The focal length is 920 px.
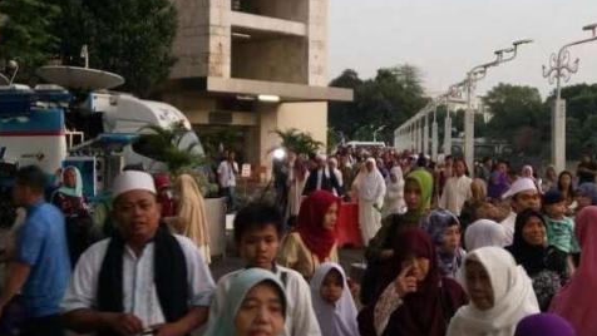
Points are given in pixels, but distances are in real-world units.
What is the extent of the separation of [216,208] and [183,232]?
457cm

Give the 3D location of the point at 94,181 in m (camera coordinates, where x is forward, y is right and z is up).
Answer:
(18.43, -4.13, -0.27)

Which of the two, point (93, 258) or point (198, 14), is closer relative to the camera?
point (93, 258)

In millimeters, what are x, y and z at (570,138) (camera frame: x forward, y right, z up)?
(48548, 14213, 1536)

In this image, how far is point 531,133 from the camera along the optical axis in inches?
1957

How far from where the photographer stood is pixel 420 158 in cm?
2188

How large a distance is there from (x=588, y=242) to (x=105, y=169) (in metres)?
14.6

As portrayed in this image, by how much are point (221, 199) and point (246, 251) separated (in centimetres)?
1061

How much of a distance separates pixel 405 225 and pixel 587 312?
4.77 feet

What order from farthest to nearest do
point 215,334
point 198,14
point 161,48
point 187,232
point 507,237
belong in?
point 198,14
point 161,48
point 187,232
point 507,237
point 215,334

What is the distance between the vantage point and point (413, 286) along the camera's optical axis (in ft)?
15.0

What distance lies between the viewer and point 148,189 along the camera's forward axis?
417 centimetres

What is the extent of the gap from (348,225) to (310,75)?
2294 cm

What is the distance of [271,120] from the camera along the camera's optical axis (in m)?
39.2

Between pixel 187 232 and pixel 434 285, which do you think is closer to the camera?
pixel 434 285

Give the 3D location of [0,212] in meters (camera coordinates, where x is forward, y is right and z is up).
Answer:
(18.93, -6.23, -0.93)

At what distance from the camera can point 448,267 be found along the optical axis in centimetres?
594

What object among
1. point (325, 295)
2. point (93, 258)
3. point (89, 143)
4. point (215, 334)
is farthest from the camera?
point (89, 143)

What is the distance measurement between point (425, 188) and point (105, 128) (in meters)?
14.1

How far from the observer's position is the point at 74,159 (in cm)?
1849

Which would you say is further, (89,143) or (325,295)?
(89,143)

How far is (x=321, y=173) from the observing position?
18.0 meters

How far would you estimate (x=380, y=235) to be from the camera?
20.4 ft
